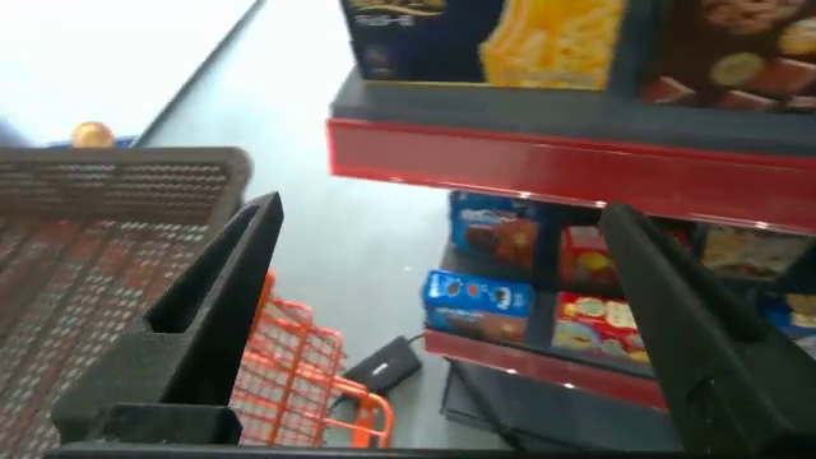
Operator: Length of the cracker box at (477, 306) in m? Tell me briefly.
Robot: Estimated 0.129 m.
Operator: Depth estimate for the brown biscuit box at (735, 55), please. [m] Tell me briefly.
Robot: Close to 0.192 m.
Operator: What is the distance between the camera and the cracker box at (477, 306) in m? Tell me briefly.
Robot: Looks like 0.527 m.
